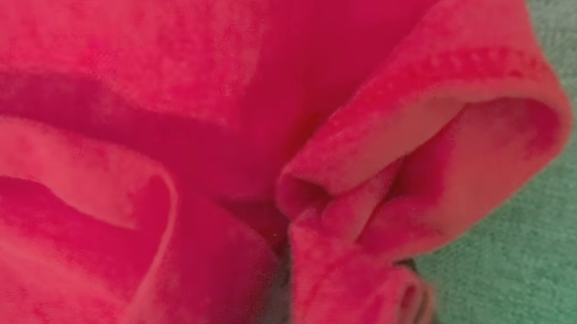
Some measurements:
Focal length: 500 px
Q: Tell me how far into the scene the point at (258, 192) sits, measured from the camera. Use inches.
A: 3.7 in
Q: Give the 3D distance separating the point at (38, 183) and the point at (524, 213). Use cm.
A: 9.6 cm
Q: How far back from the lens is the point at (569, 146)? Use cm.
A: 7.3 cm
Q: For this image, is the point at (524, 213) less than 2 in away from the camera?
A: no
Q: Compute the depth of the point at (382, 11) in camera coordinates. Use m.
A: 0.074 m
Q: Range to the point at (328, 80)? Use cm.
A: 8.1 cm
